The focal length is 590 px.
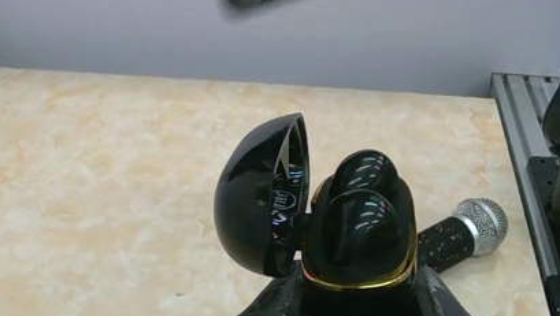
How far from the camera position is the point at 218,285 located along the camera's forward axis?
498 millimetres

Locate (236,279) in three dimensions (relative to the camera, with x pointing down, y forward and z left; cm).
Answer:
(10.3, 50.3, 3.6)

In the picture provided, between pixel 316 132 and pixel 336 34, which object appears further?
pixel 336 34

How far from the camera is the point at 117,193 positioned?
609 mm

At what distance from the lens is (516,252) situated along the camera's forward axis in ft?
1.678

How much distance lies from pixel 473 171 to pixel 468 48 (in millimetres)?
246

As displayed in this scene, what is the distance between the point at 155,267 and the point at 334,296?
1.367 ft

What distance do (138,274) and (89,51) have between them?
475mm

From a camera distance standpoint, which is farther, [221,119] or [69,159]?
[221,119]

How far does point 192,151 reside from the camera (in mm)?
669

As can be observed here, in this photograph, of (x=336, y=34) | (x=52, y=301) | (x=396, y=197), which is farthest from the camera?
(x=336, y=34)

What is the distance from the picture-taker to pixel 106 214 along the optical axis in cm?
58.2

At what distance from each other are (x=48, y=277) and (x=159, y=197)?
0.422ft

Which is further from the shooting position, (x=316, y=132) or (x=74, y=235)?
(x=316, y=132)

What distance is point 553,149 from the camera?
493mm

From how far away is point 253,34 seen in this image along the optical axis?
2.742 ft

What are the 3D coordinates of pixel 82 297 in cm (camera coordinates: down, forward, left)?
(11.4, 49.4, 15.8)

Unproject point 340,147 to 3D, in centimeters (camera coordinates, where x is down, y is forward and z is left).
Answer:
(-1.2, 66.8, -6.9)

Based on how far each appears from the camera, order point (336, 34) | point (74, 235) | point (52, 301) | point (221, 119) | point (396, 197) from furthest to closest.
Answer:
point (336, 34), point (221, 119), point (74, 235), point (52, 301), point (396, 197)

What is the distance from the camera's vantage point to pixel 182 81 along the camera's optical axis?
81.1cm

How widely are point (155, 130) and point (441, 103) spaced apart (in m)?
0.351

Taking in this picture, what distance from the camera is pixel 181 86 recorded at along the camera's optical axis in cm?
79.6

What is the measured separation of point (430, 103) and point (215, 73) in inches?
12.37
